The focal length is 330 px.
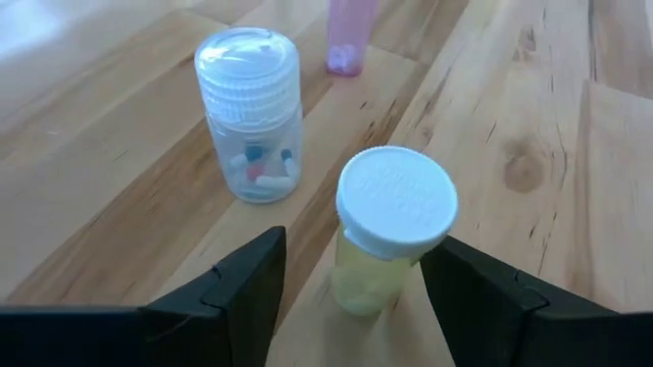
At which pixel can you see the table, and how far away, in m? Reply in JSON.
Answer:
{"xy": [121, 133], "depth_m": 0.159}

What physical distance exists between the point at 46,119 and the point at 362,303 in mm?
174

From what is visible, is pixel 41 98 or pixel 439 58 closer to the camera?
pixel 41 98

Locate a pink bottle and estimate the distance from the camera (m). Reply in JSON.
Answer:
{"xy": [348, 37], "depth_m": 0.173}

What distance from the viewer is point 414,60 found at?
208 mm

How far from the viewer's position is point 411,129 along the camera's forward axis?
171 millimetres

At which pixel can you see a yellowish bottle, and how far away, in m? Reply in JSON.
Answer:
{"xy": [393, 229], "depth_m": 0.065}

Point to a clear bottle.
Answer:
[251, 112]

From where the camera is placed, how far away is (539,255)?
0.438 ft

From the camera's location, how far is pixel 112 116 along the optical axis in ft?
0.540

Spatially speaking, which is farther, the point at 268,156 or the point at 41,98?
the point at 41,98

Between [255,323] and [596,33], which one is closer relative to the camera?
[255,323]

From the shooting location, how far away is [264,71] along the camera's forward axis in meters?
0.096

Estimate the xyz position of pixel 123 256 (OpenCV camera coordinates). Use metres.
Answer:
(-0.077, 0.026, 0.123)

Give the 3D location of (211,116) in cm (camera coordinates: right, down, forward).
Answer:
(-3.7, -2.2, 10.5)

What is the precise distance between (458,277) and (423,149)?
0.303 feet

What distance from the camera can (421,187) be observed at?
7.1 centimetres

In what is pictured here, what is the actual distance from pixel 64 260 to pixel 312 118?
4.73 inches

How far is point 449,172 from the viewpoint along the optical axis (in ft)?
0.512

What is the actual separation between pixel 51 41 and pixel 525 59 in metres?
0.298

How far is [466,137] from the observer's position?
0.559 ft
